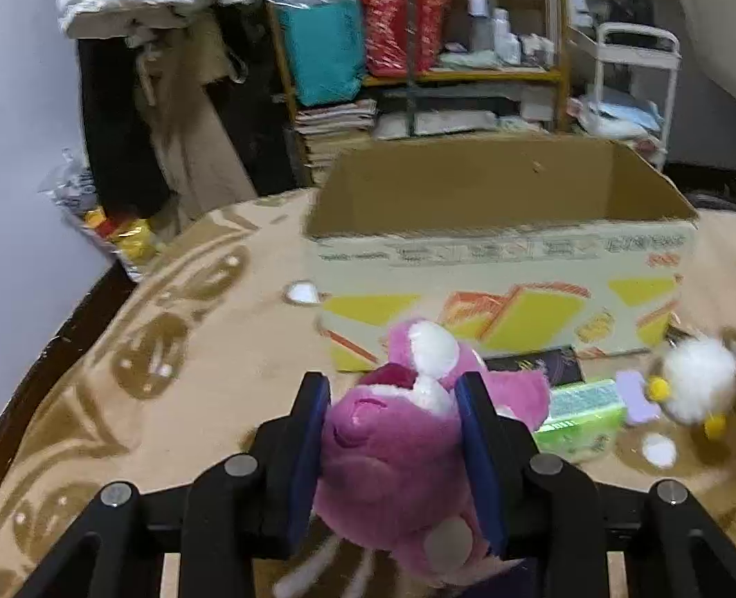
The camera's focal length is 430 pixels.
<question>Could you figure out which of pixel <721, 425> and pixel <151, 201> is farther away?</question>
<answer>Pixel <151, 201>.</answer>
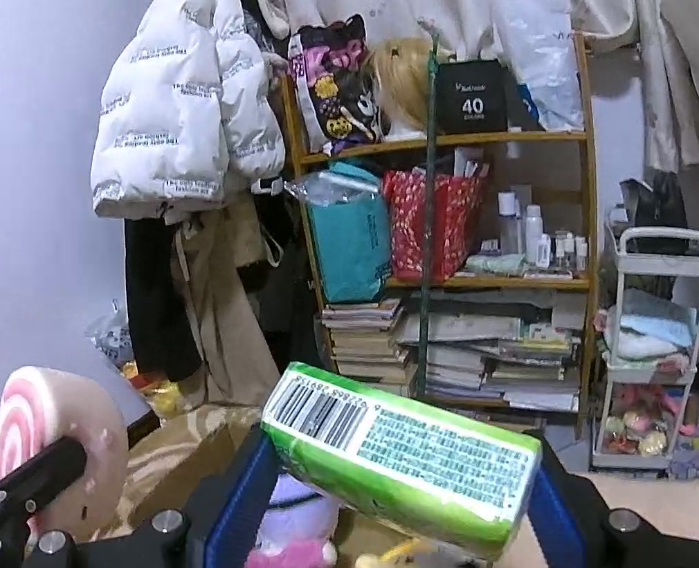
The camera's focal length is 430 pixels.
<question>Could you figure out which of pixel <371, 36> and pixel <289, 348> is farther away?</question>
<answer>Pixel <289, 348>.</answer>
